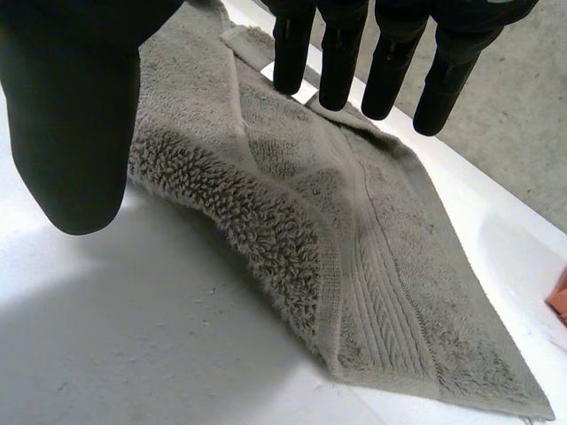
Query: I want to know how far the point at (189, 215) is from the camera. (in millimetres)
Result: 144 millimetres
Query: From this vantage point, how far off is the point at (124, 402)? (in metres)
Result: 0.095 metres
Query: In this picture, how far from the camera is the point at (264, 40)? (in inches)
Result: 12.6 inches
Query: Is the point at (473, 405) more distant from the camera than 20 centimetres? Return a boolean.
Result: False
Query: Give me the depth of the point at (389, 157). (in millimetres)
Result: 280 millimetres
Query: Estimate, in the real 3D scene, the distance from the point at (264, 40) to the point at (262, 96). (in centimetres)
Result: 10.2 centimetres
